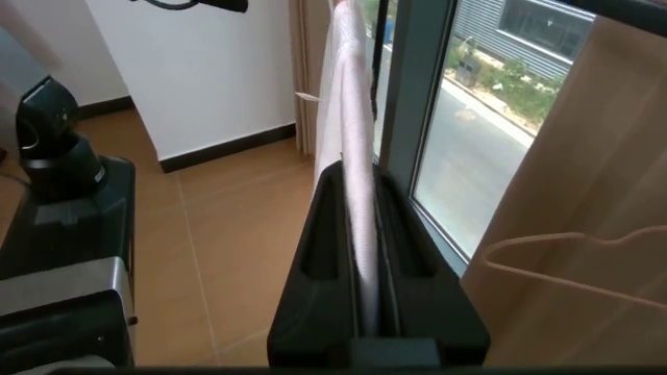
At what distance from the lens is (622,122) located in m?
0.516

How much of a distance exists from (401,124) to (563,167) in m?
0.811

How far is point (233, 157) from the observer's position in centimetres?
195.3

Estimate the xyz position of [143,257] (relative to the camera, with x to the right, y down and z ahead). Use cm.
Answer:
(-82.7, 31.7, 146.8)

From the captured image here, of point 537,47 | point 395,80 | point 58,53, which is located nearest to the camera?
point 537,47

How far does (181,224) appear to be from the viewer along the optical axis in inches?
63.08

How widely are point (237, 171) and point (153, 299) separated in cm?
78.6

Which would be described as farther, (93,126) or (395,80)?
(93,126)

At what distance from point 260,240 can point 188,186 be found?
21.97 inches

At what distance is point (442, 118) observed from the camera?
1.364m

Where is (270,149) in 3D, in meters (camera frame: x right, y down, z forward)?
(-0.359, -0.220, 2.012)

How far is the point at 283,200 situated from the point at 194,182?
0.512m

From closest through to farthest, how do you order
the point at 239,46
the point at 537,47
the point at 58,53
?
the point at 537,47, the point at 239,46, the point at 58,53

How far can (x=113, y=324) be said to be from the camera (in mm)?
391

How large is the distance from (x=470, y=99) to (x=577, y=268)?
71.6 centimetres

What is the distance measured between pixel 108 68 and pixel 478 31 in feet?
7.047

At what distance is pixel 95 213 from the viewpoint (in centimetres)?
47.4

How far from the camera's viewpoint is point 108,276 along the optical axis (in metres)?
0.408

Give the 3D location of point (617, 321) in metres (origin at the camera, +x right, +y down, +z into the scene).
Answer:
(0.561, 0.264, 0.643)

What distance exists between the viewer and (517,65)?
988mm

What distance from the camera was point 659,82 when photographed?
1.514 ft

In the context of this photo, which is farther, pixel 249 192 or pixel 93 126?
pixel 93 126
